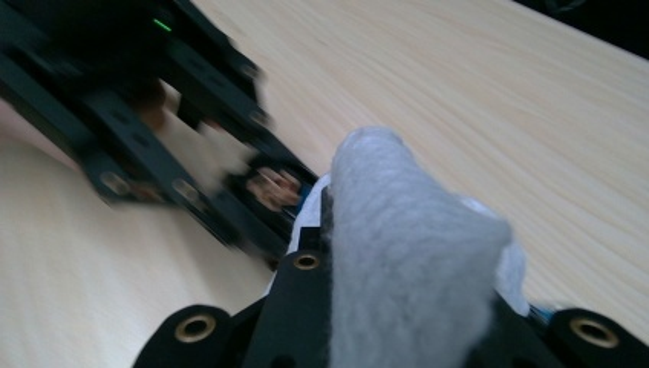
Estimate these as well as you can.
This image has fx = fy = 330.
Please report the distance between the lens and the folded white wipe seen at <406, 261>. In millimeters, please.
65 mm
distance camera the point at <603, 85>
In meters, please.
0.297 m
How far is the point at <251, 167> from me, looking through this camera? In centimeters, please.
14.0 cm
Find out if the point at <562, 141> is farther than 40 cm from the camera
no
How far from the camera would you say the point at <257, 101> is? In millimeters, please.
153 mm
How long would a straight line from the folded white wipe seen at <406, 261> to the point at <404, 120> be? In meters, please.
0.202 m
